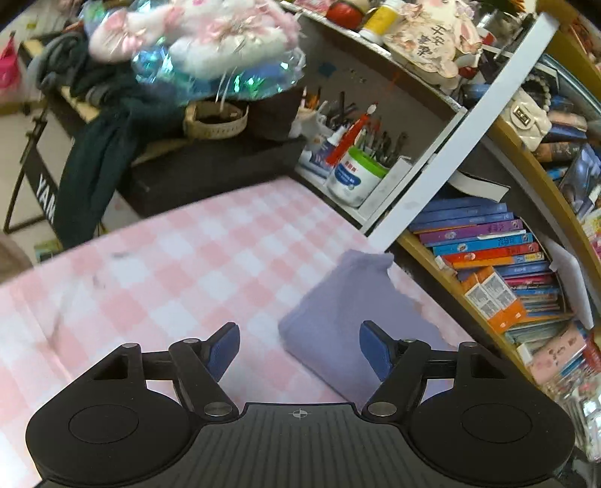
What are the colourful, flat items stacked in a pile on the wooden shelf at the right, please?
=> They appear to be books.
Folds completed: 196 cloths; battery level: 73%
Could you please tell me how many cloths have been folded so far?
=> 196 cloths
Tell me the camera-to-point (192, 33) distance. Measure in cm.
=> I'd say 24.7 cm.
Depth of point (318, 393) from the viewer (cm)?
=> Close to 20.1 cm.
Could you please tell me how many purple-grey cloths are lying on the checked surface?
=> There is one purple-grey cloth on the checked surface.
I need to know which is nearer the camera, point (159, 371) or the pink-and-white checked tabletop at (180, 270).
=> Point (159, 371) is the nearer one.
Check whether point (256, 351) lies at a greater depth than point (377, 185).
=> no
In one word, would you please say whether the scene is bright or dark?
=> Bright
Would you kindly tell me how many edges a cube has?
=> A cube has twelve edges.
